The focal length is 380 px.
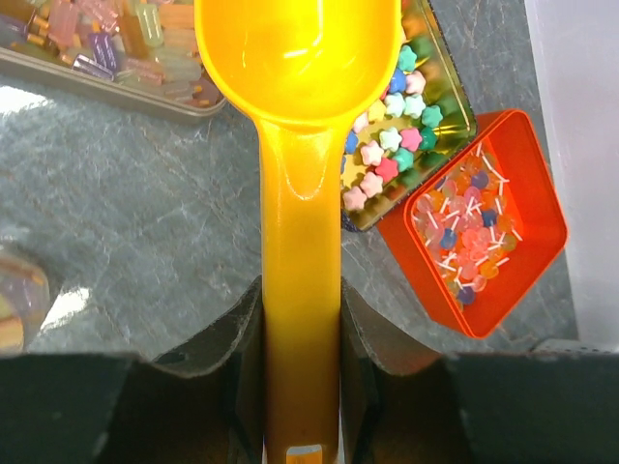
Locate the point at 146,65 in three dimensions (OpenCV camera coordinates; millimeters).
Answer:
(-117, -121, 271)

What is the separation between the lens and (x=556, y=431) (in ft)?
0.098

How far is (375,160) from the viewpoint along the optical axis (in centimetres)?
35.6

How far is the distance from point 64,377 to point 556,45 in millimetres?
574

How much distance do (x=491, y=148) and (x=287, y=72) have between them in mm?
391

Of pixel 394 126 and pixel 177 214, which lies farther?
pixel 394 126

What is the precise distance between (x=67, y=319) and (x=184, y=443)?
285mm

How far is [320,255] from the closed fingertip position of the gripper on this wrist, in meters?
0.047

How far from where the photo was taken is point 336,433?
109 millimetres

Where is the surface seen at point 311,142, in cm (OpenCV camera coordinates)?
(0.1, -2.4, 10.2)

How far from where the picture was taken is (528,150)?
0.408 metres

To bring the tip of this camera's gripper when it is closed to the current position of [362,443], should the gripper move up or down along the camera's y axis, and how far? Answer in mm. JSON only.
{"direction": "down", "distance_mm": 20}

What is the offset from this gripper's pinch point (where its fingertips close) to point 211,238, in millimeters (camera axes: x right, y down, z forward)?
(-80, -16, 170)

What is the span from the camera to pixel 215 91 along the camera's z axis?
29.4 cm

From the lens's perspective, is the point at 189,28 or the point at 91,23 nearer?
the point at 91,23

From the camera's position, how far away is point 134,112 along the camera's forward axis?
283 mm

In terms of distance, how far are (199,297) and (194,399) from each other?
28.7cm

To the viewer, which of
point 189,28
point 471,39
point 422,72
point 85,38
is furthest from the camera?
point 471,39

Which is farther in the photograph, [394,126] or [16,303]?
[394,126]

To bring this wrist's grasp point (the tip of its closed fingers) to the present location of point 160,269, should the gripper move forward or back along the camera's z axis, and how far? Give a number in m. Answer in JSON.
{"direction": "forward", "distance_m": 0.155}

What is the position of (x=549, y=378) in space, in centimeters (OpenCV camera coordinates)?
(2.1, 1.3, 3.3)

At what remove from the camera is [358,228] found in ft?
1.048

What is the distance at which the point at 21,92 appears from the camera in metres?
0.252

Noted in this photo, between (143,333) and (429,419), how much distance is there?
305mm

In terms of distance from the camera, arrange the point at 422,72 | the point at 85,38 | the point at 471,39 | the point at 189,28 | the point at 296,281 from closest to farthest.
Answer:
the point at 296,281
the point at 85,38
the point at 189,28
the point at 422,72
the point at 471,39

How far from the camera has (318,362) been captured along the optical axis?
0.105 metres

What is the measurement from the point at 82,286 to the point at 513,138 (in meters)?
0.438
